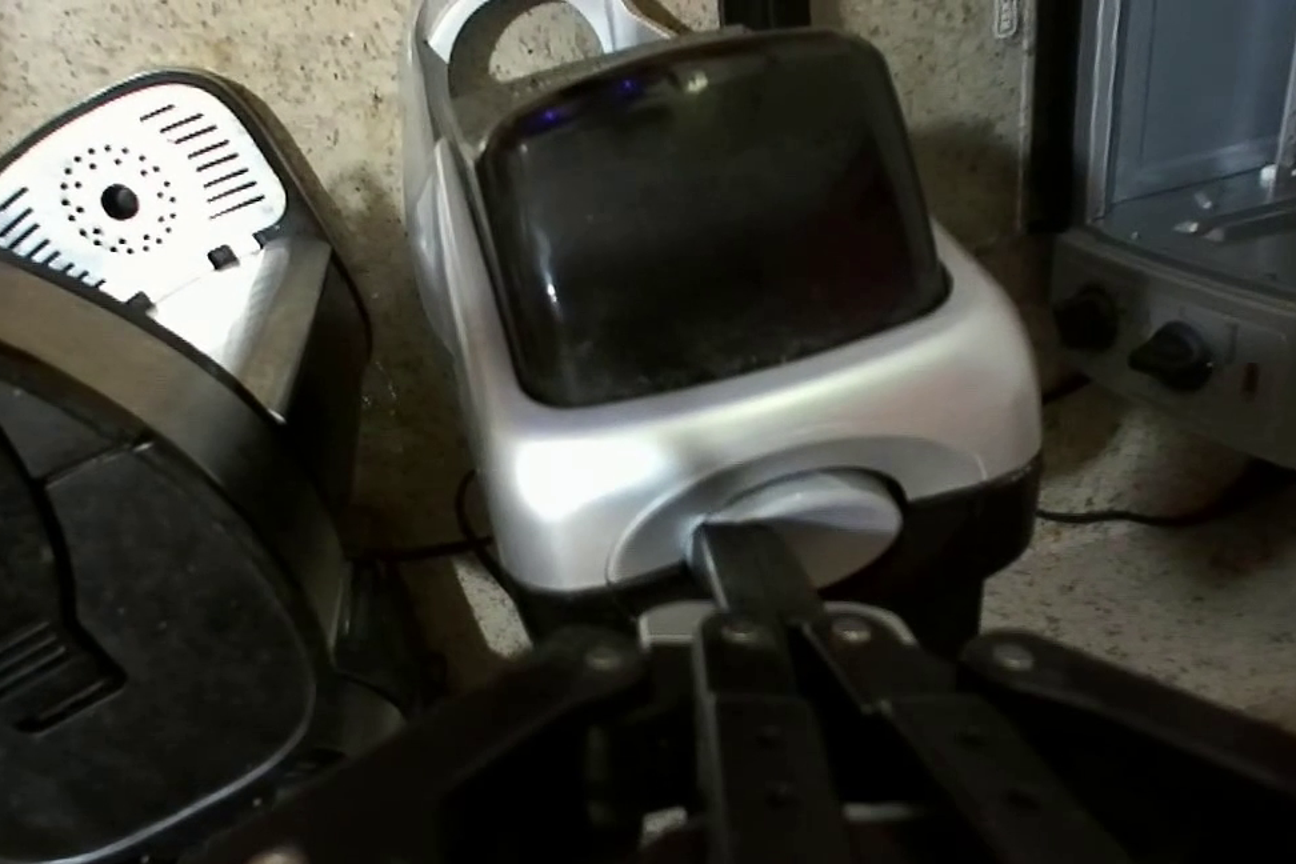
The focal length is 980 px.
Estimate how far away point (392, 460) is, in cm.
62.0
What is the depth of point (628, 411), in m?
0.18
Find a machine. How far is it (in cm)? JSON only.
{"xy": [738, 344], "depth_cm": 17.6}
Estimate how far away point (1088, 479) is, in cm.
70.8
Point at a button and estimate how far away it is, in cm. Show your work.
Location: (1175, 358)
Endpoints: (1152, 335), (1198, 388)
Apparent span = sqrt((1198 - 1152)^2 + (388 - 335)^2) = 70 px
Real span ≈ 3.5 cm
Depth = focal length * real span / apparent span = 980 * 3.5 / 70 = 49.0 cm
